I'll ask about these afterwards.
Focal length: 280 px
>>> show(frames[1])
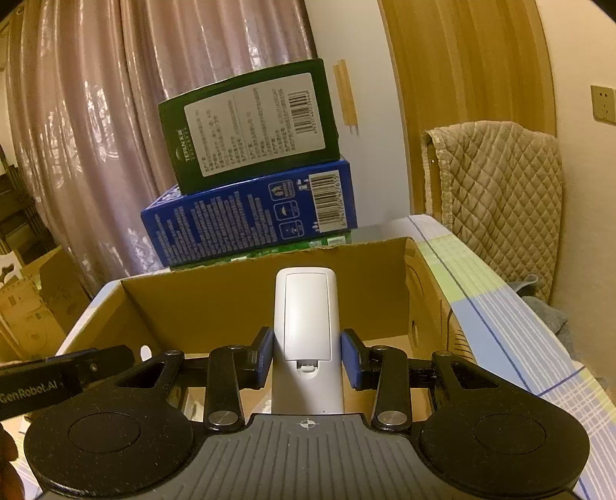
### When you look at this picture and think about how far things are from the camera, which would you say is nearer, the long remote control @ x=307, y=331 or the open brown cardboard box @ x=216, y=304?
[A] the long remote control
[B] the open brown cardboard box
[A] the long remote control

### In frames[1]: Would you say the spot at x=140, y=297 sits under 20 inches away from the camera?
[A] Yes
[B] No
[A] Yes

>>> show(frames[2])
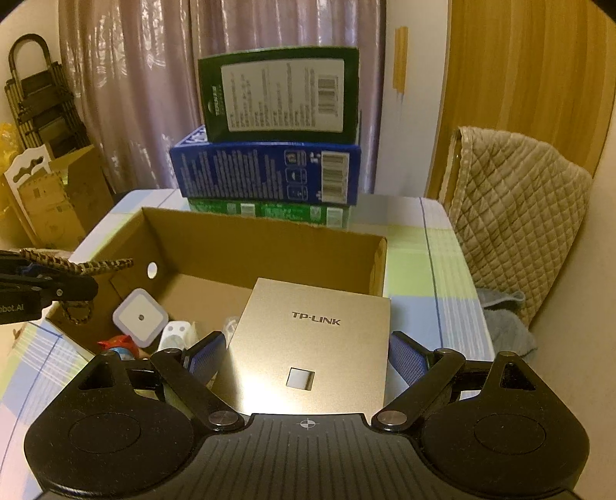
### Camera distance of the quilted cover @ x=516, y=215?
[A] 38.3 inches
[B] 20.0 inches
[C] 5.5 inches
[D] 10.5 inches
[B] 20.0 inches

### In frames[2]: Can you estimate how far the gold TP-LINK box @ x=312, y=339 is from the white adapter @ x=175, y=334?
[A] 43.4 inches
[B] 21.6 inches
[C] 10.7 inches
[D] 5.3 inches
[C] 10.7 inches

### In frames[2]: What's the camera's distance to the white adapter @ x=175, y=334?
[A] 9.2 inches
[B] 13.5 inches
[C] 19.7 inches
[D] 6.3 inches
[B] 13.5 inches

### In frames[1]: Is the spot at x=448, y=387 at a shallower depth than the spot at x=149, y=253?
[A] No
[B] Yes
[B] Yes

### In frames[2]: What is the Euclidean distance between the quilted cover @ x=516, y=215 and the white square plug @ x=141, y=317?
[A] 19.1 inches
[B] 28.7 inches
[B] 28.7 inches

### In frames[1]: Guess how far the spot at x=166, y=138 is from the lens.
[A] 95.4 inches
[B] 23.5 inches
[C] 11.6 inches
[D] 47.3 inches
[C] 11.6 inches

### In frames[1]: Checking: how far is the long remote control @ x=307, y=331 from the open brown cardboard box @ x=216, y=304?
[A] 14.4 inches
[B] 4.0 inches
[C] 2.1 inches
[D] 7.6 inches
[D] 7.6 inches

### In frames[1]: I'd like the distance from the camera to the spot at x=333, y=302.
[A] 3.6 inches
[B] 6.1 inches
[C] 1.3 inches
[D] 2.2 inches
[B] 6.1 inches

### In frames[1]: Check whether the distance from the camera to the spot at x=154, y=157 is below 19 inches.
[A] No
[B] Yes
[A] No

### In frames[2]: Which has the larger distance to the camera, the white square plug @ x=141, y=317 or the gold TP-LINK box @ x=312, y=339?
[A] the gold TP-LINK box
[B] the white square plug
[B] the white square plug

